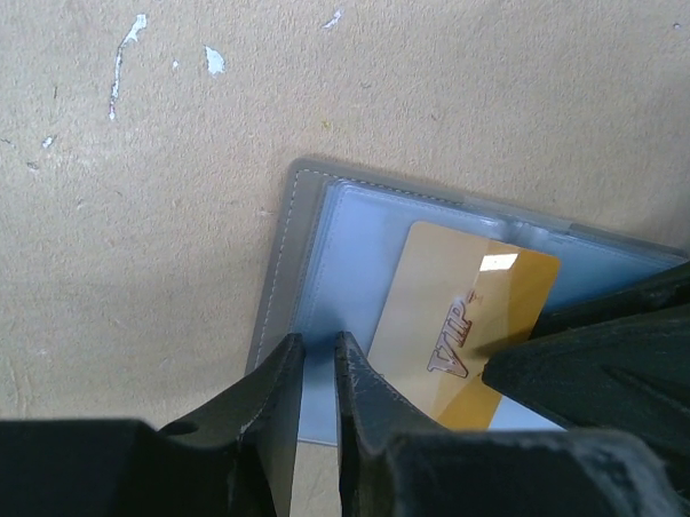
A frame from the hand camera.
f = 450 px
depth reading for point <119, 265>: 14.1 centimeters.
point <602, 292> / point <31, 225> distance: 19.2 centimeters.
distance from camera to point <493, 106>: 14.8 centimeters.
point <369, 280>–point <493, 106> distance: 7.1 centimeters.
